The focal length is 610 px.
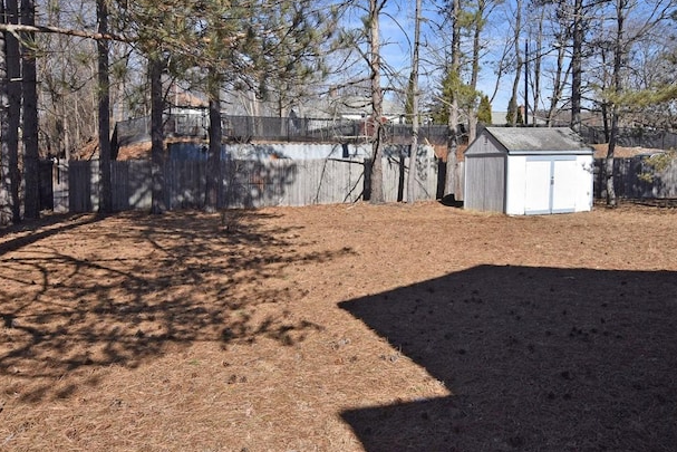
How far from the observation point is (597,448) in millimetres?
3350

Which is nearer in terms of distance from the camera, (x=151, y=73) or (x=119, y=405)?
(x=119, y=405)

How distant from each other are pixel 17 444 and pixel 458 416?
261 centimetres

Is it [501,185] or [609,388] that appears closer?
[609,388]

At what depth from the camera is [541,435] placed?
3.52m

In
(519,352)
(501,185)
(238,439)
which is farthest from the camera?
(501,185)

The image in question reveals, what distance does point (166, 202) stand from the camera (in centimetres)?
1767

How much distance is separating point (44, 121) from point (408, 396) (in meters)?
29.6

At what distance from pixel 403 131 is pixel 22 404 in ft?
108

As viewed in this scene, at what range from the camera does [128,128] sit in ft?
99.1

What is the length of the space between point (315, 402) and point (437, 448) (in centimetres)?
100

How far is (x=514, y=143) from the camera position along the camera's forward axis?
52.5ft

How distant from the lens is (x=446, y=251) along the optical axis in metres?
10.2

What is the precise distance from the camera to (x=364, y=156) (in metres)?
21.3

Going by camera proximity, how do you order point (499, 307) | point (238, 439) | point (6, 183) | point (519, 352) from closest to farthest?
point (238, 439)
point (519, 352)
point (499, 307)
point (6, 183)

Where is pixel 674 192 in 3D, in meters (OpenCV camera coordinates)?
(13.19, -1.31, 23.77)

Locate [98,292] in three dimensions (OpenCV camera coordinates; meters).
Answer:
(-2.78, 0.78, 7.11)

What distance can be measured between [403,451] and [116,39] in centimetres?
444

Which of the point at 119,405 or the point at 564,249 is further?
the point at 564,249

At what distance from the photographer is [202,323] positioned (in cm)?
602

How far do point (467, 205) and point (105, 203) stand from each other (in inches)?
396

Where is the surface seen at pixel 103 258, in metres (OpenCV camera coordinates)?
(-3.54, 0.49, 9.20)

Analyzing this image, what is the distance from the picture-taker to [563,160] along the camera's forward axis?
16338 mm
